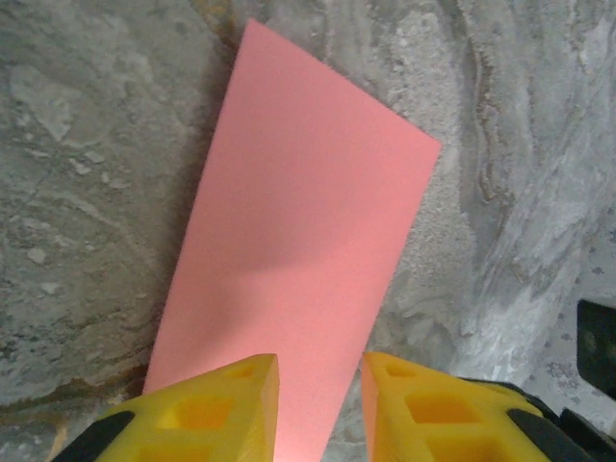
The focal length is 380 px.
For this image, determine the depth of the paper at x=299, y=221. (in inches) Somewhere near 4.2 inches.
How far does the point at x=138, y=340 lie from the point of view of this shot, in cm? About 8.5 centimetres.
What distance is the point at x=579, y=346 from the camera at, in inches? 7.6 inches, roughly.
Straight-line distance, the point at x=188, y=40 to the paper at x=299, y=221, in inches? Best guess: 2.1 inches.
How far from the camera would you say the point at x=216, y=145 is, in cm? 8.0 centimetres.
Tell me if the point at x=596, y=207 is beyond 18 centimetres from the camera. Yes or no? Yes
